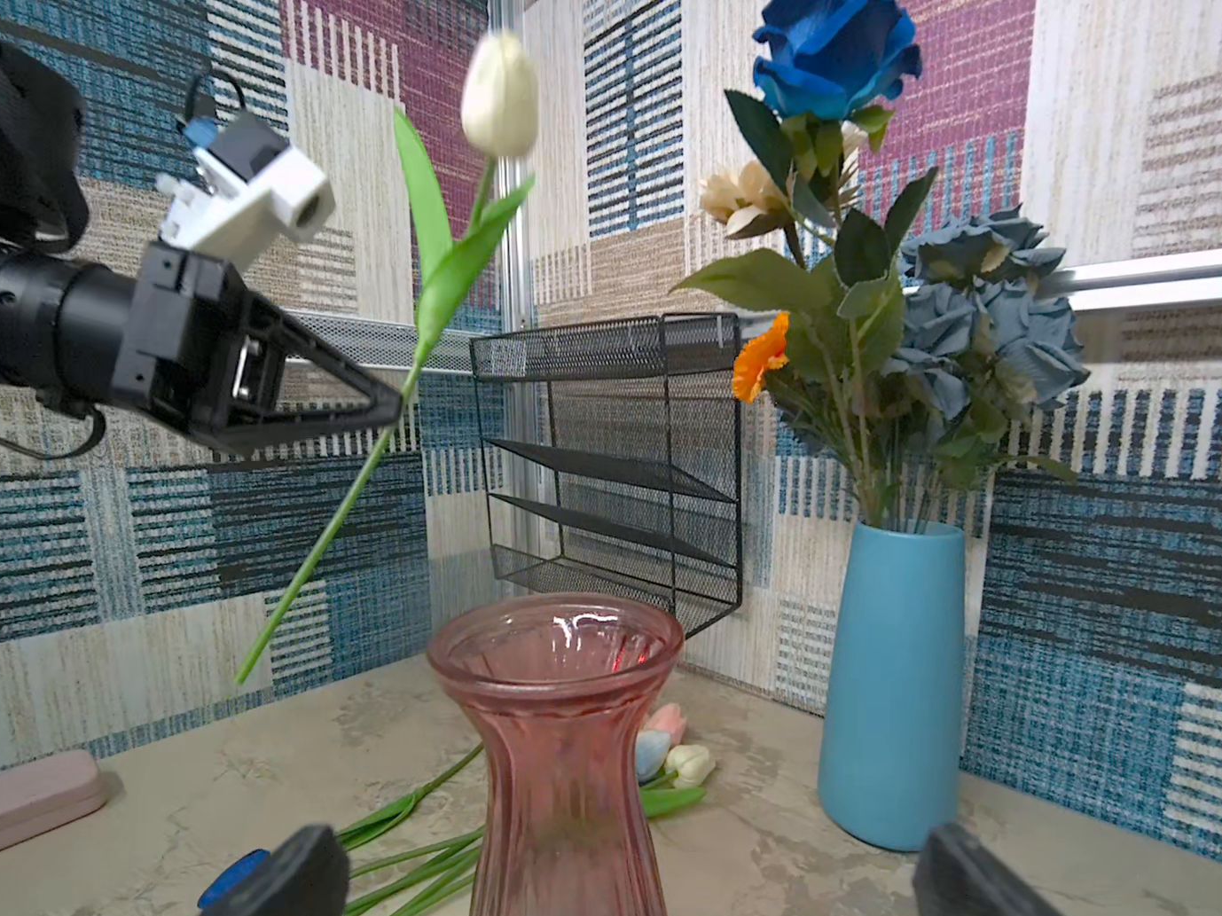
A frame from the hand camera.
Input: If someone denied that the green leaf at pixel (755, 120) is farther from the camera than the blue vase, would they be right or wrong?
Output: Right.
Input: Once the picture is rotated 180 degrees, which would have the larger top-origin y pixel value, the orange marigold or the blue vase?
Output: The orange marigold.
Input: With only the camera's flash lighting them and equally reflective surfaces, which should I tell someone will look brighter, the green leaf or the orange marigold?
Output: The green leaf.
